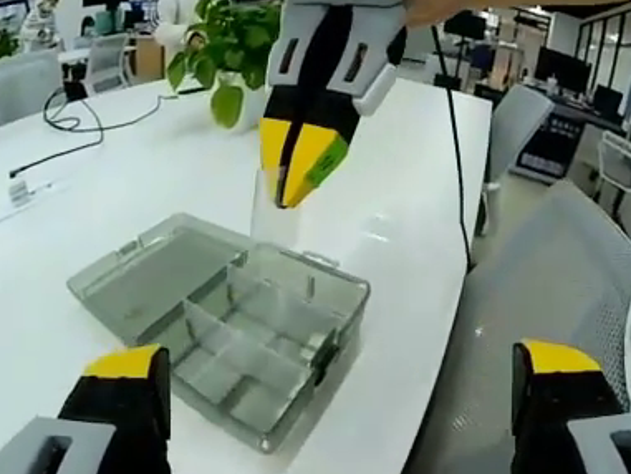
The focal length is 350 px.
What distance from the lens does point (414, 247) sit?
0.427 metres

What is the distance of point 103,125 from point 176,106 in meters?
0.227

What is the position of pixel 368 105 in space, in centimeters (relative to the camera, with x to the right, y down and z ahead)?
(2.8, -7.1, 17.7)

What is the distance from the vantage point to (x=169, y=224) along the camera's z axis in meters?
0.369

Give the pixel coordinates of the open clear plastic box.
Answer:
[282,372]

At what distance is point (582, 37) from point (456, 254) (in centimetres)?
622.9

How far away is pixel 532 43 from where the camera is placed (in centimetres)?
417.3

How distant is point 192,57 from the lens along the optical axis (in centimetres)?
62.5

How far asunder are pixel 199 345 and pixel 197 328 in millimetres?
21

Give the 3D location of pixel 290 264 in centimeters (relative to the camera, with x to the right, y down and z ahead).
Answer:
(-2.3, 2.5, 32.3)

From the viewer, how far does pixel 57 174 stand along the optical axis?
490mm

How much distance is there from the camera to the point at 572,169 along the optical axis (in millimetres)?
2281

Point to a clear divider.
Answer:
(272, 222)

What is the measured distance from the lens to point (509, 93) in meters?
1.244

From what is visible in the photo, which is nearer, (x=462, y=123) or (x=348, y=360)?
(x=348, y=360)

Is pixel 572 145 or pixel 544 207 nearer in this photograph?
pixel 544 207

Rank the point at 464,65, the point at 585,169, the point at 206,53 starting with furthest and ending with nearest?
the point at 464,65, the point at 585,169, the point at 206,53

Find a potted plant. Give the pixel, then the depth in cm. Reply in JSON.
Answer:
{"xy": [232, 48], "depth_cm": 60.9}

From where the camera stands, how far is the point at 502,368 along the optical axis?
0.234m

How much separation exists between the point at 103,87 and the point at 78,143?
2.346m
